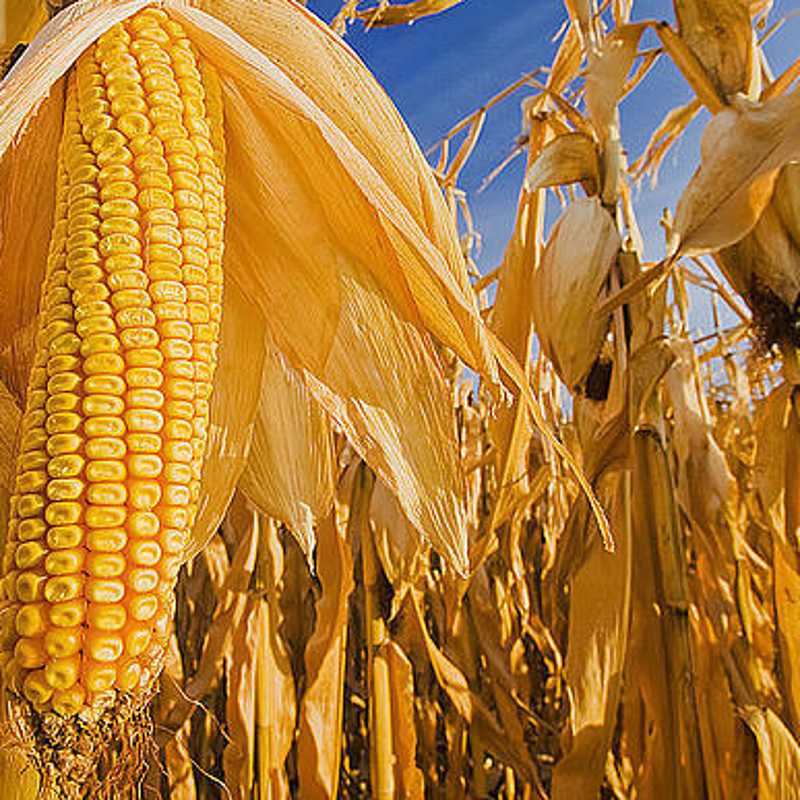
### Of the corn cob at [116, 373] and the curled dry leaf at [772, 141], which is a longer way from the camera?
The curled dry leaf.

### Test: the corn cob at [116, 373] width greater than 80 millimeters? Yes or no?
No.

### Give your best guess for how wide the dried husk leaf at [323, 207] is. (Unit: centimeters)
6.7 centimeters.

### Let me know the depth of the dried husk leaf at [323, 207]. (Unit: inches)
12.4 inches.

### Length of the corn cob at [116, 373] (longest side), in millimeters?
181 millimeters.

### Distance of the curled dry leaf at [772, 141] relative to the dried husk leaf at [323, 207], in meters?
0.294 meters.

